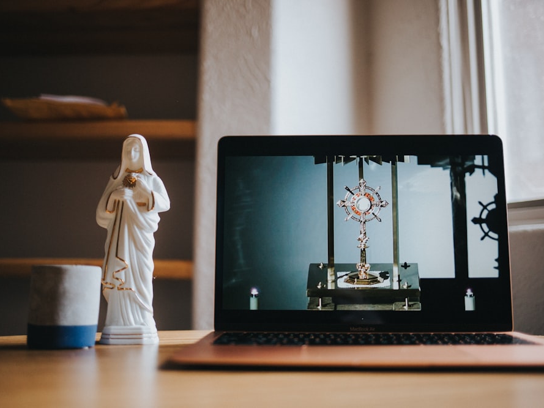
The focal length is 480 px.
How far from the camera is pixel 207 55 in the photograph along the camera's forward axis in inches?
44.9

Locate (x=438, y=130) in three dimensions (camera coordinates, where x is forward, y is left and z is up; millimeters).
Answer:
(1170, -407, 179)

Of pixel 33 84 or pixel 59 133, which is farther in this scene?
pixel 33 84

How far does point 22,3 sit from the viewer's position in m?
1.13

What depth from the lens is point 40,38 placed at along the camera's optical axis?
125 centimetres

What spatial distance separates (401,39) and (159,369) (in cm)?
107

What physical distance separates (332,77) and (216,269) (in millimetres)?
724

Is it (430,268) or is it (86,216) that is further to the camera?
(86,216)

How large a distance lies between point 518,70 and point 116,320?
1.02m

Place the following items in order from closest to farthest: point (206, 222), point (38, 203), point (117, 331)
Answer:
1. point (117, 331)
2. point (206, 222)
3. point (38, 203)

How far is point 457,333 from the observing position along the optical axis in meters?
0.72

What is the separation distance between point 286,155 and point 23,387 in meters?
0.49

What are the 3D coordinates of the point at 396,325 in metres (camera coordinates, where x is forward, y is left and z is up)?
(0.72, -0.19, -0.18)

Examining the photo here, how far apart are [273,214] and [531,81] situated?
728mm

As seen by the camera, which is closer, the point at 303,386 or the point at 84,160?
the point at 303,386

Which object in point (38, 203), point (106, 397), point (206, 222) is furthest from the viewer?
point (38, 203)

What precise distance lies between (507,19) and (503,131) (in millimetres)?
270

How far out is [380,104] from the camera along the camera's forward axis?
4.21 feet

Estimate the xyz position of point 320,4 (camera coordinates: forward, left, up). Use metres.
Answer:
(1.27, -0.13, 0.53)

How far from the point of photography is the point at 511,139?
3.63ft

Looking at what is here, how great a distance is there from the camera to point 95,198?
1282mm

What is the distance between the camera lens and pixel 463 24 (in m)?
1.19

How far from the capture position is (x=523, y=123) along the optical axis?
1086mm
